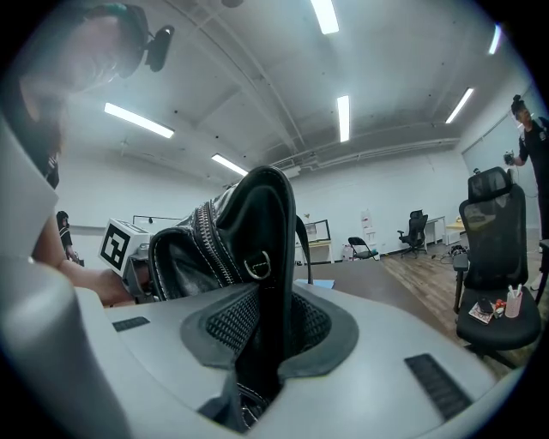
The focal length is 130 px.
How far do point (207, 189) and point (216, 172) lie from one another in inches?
25.40

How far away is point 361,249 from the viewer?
275.4 centimetres

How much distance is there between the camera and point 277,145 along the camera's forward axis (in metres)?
3.526

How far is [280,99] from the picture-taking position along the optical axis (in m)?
2.047

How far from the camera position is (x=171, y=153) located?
108.15 inches

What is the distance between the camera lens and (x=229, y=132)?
2.754 meters

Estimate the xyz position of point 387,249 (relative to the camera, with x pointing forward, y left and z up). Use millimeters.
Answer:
(2789, -3094, -937)

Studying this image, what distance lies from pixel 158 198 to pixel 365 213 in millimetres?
5580

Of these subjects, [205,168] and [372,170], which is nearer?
[372,170]

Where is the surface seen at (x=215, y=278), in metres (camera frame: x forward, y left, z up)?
(0.107, 0.053, -0.058)

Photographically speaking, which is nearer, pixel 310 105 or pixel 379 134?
pixel 310 105

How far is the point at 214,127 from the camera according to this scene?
2496 millimetres

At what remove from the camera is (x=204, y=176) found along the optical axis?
12.699 ft

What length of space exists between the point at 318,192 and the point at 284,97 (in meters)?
2.758

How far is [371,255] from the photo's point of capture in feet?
6.851

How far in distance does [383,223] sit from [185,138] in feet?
18.129

